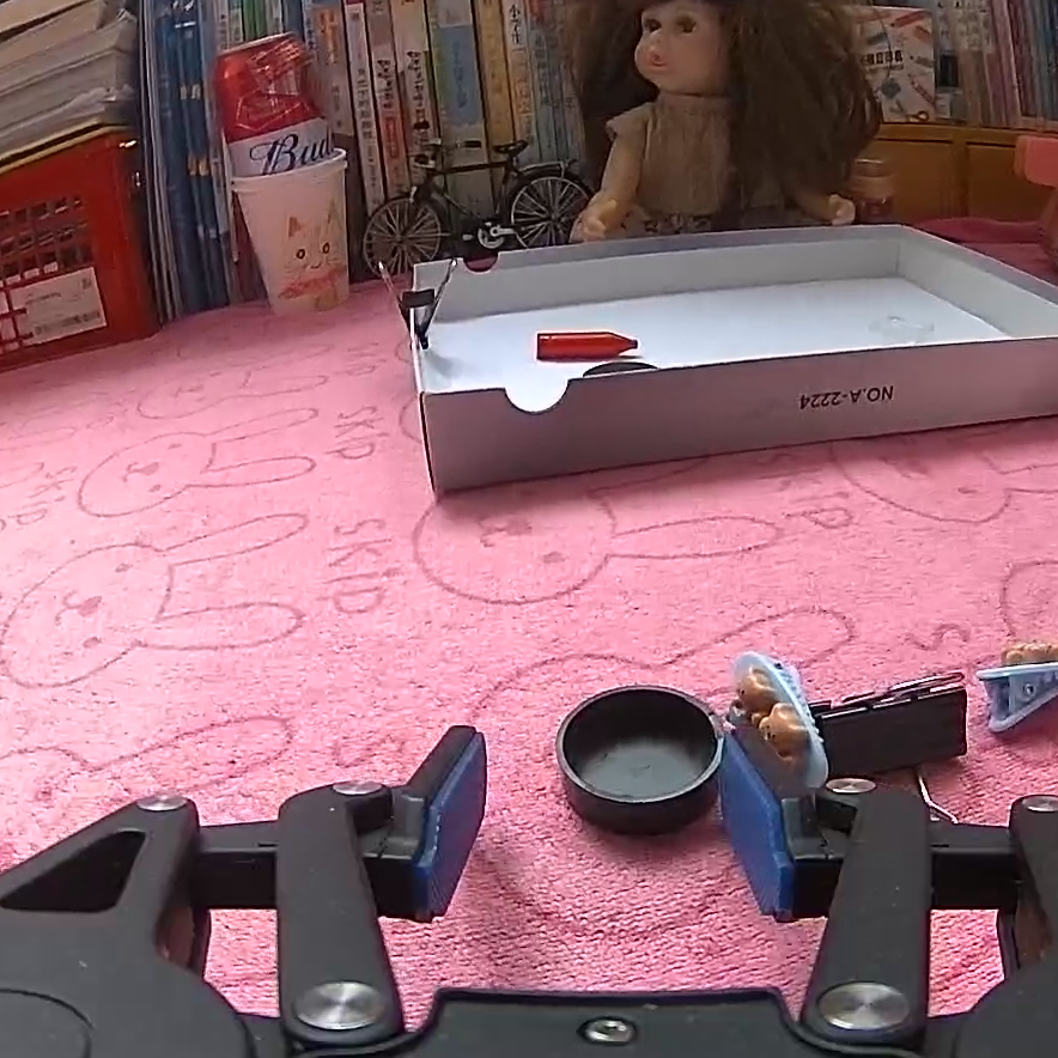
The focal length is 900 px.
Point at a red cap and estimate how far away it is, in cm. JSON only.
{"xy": [588, 342], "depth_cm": 40.2}
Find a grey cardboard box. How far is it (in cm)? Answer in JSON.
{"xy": [782, 407], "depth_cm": 30.9}
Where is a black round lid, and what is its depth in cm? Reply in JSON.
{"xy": [639, 758], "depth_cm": 17.8}
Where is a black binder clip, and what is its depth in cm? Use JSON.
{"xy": [419, 310], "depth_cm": 39.1}
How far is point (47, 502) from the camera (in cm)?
32.2
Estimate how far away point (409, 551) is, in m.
0.269
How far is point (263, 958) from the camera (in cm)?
14.3
